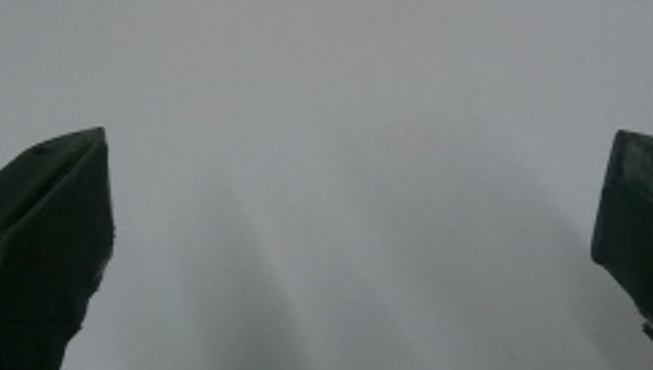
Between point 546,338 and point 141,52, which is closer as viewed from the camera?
point 546,338

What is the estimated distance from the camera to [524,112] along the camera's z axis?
19.1 centimetres

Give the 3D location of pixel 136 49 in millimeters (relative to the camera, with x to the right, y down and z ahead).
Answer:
(-72, -51, 215)

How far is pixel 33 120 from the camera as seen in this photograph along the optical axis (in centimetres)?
19.8

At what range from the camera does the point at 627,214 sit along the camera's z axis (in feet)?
0.292

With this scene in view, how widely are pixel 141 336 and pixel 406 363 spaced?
6.7cm

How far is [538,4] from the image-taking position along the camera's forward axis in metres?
0.221

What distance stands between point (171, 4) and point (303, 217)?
0.115 meters

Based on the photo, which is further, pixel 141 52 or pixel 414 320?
pixel 141 52

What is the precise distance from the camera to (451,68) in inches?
8.01

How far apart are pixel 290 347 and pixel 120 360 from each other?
4.3cm

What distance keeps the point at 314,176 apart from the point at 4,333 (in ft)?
0.398

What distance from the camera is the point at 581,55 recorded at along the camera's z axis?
204 millimetres

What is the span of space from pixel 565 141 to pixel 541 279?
0.048 metres

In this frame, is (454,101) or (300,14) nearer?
(454,101)

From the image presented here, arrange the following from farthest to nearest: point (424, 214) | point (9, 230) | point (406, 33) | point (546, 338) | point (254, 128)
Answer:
point (406, 33), point (254, 128), point (424, 214), point (546, 338), point (9, 230)

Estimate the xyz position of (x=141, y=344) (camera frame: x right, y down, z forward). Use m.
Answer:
(-0.048, 0.041, 0.153)

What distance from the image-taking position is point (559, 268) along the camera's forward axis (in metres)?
0.160

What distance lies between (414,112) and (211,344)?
96 millimetres

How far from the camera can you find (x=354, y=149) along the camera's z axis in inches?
7.28

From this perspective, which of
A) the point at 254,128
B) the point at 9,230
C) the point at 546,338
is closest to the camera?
the point at 9,230

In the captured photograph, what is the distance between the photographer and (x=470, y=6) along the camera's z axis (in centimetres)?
22.1

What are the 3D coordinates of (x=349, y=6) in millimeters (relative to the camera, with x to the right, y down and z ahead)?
(9, -70, 224)
